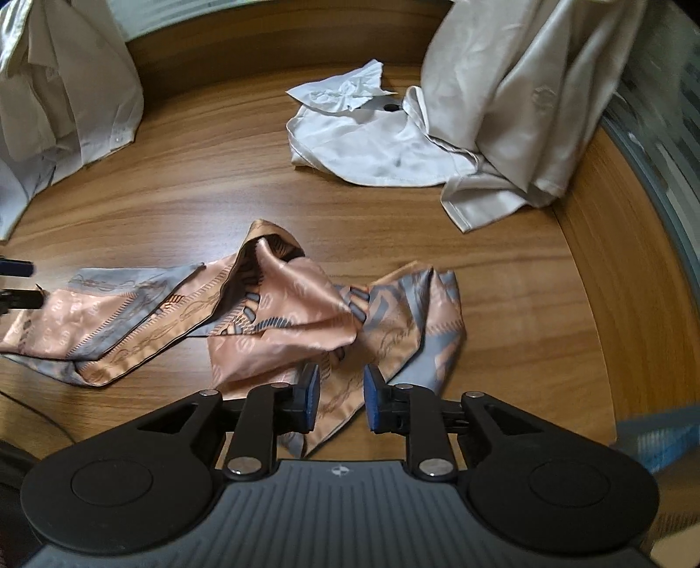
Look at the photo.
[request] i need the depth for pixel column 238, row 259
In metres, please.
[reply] about 0.260 metres
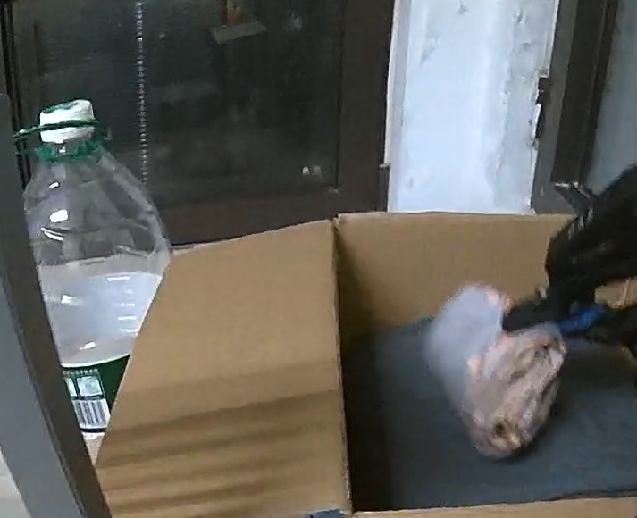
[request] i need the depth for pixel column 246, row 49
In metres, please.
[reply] about 1.332 metres
